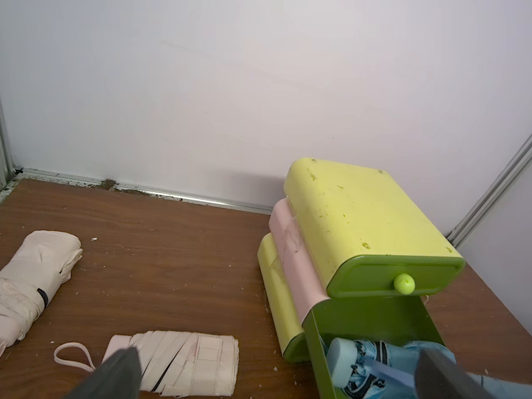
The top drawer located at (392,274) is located 284 mm from the end effector's fingertips.
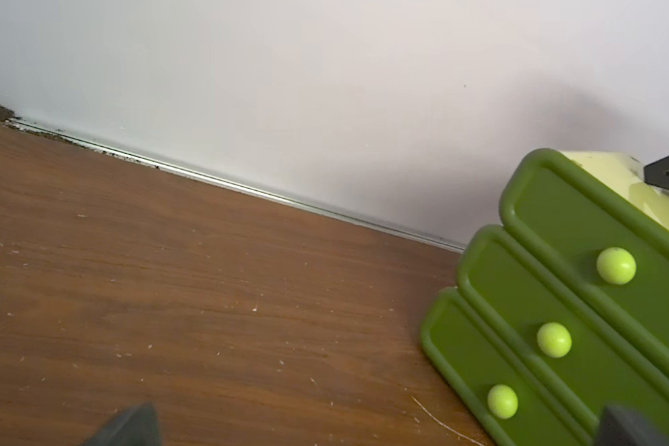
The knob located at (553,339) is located 296 mm from the end effector's fingertips.
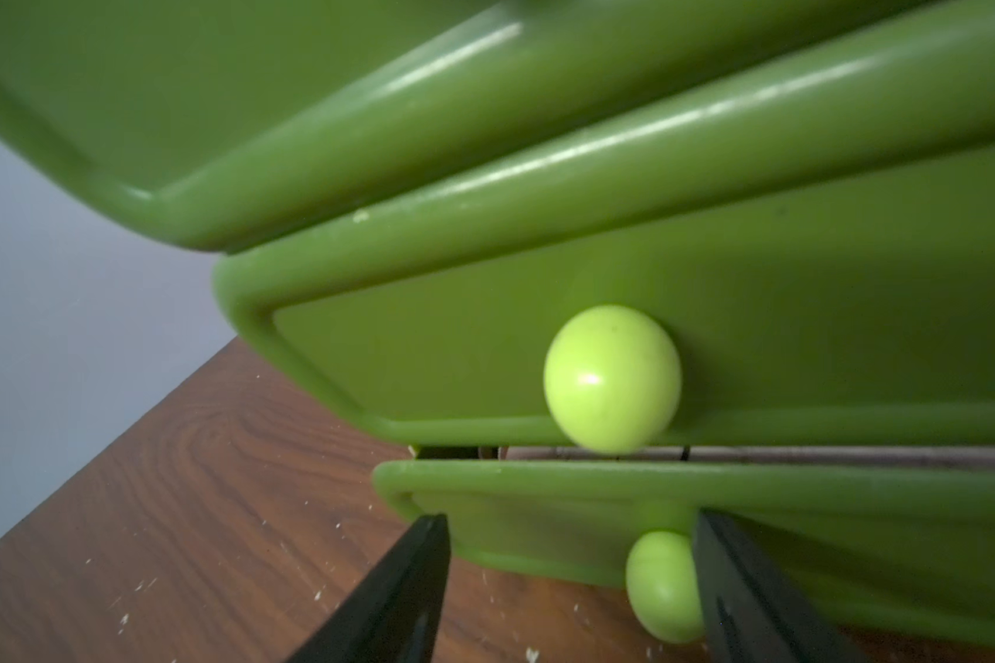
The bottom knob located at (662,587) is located 28 mm from the end effector's fingertips.
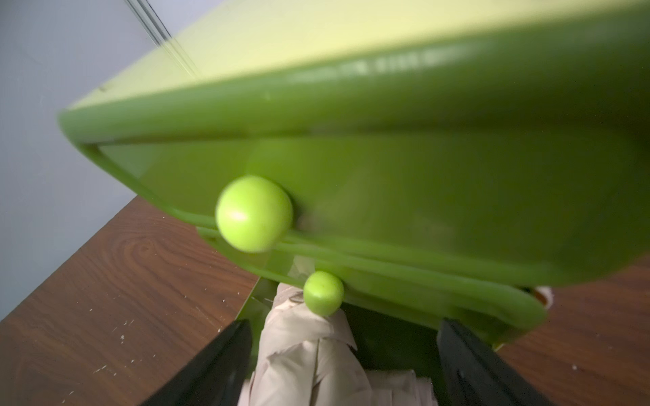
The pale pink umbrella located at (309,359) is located 64 mm from the end effector's fingertips.
